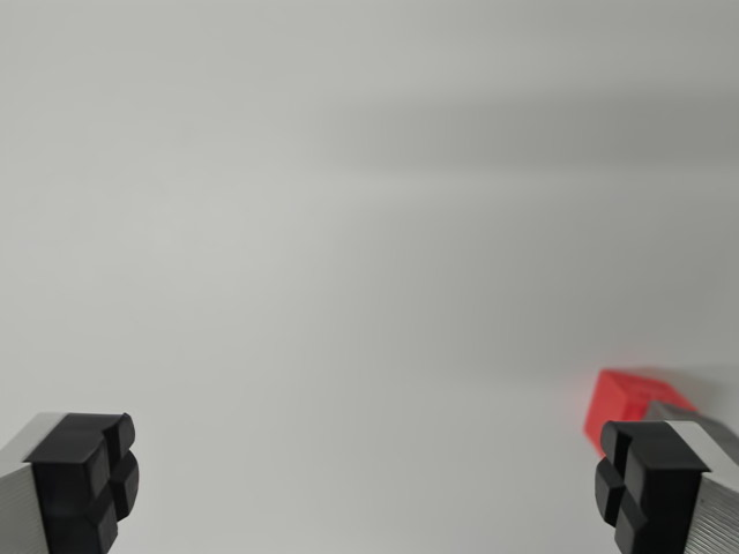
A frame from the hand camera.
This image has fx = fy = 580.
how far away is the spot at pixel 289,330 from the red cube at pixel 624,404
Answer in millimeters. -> 257 mm
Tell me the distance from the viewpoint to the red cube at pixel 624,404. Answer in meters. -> 0.418 m
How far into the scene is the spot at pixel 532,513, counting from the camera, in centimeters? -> 49.5 cm
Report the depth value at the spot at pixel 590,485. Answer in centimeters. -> 48.7 cm
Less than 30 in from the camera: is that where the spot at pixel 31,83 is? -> yes
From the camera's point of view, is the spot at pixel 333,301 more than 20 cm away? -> yes
